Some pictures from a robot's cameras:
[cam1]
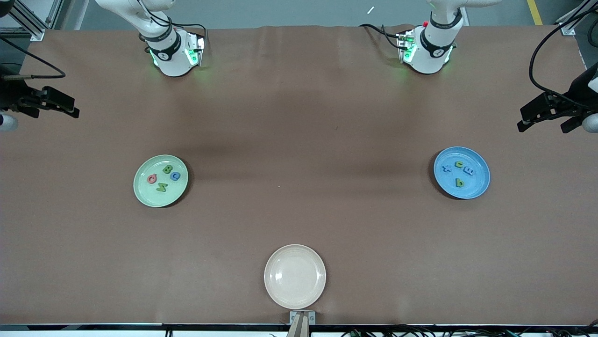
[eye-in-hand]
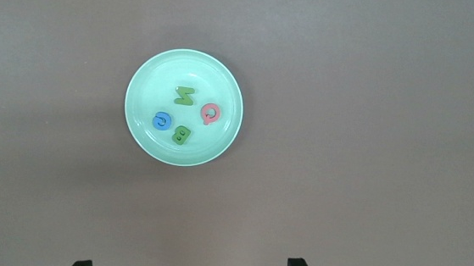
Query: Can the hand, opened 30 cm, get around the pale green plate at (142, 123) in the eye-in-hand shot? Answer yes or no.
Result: Yes
